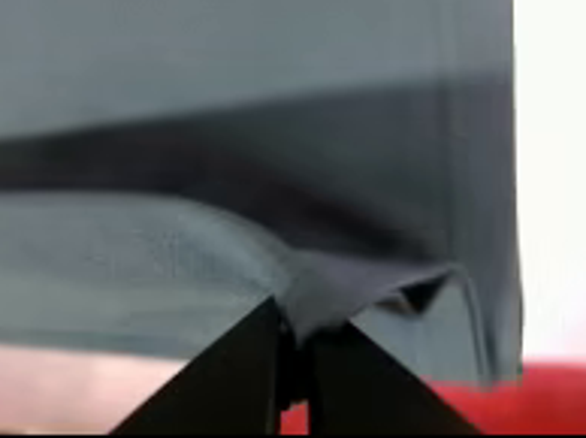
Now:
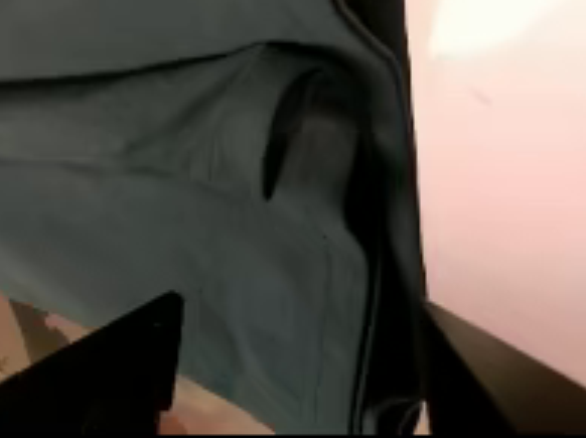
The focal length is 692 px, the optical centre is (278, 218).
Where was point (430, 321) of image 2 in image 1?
on the gripper
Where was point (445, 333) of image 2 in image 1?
on the gripper
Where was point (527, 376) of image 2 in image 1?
on the gripper
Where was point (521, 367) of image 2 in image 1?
on the gripper
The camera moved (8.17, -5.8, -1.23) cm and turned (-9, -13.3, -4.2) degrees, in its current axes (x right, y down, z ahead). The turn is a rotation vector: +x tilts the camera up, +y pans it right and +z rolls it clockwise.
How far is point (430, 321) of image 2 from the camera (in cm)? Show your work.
Match in image 1: it moves with the camera, so can't triangulate
Depth by eye ≈ 14.9 cm
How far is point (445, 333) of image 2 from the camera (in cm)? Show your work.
Match in image 1: it moves with the camera, so can't triangulate
Depth by eye ≈ 14.0 cm
